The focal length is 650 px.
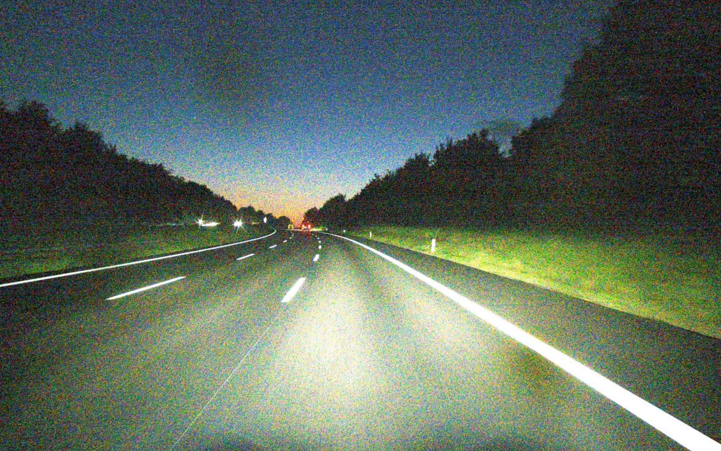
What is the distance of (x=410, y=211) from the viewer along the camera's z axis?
76.3 meters

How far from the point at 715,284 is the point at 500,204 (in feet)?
83.6

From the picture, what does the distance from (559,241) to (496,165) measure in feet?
80.2

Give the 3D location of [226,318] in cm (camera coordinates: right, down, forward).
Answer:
(-233, 153, 1133)

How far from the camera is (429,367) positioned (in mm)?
7414

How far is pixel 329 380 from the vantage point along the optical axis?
665 centimetres

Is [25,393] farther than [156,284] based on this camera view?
No

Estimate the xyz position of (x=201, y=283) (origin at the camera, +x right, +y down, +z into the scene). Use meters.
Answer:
(-4.51, 1.57, 18.42)

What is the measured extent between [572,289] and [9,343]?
529 inches

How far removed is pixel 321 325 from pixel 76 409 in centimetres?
525

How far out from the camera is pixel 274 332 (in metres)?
9.78

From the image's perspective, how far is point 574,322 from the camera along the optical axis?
10.9 metres

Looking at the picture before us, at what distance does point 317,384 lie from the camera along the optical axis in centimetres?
653

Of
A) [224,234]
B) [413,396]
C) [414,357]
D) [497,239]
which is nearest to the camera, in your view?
[413,396]

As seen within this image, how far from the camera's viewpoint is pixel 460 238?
4280 centimetres

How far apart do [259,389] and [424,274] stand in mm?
16136

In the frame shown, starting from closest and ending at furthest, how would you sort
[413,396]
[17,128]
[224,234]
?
[413,396] → [224,234] → [17,128]

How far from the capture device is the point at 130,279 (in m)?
19.7

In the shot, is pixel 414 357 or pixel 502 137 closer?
pixel 414 357

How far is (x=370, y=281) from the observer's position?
1931 cm

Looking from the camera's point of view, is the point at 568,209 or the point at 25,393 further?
the point at 568,209

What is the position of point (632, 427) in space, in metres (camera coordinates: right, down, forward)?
(2.17, 1.53, 5.16)

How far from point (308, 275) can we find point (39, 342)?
12772 mm
